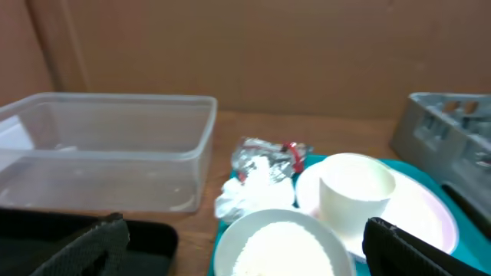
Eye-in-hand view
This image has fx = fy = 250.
If the camera had to dodge the teal tray @ column 472, row 250, which way should it dodge, left or right? Answer: Left
To keep a napkin apart from the teal tray @ column 472, row 250, which side of the photo, right or left, should it be placed on? Answer: Left
The black tray @ column 31, row 229 would vanish from the frame earliest under a pan in which direction, left or right? Answer: Right
